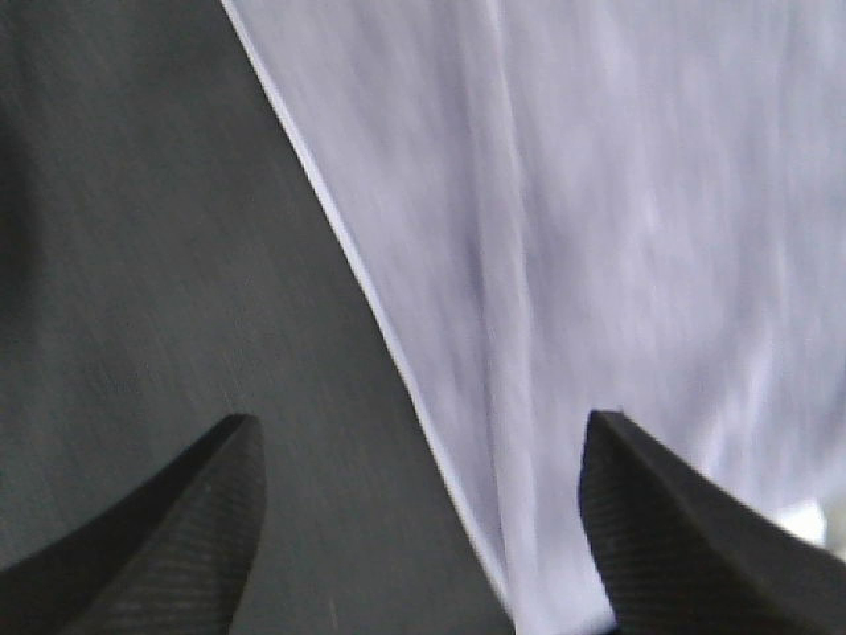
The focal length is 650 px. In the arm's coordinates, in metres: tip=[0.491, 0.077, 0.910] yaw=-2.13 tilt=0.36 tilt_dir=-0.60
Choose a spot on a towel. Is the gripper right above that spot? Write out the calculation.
Towel: pixel (608, 199)
Where the gripper would land: (405, 356)
Offset right in the image ~ 0.091 m
Offset up in the image ~ 0.073 m
Image right, in the arm's axes = (cos(yaw), sin(yaw)) = (cos(-2.13), sin(-2.13)) = (-0.531, -0.848)
Image up, in the arm's axes = (-sin(yaw), cos(yaw)) = (0.848, -0.531)
Move = offset right * image right + offset up * image up = 0.091 * (-0.531, -0.848) + 0.073 * (0.848, -0.531) = (0.014, -0.116) m
Target = tip + move = (0.491, 0.077) + (0.014, -0.116) = (0.505, -0.039) m
Length of the move = sqrt(0.014**2 + (-0.116)**2) = 0.117 m
Lined up (within 0.02 m)? 0.117 >= 0.02, so no
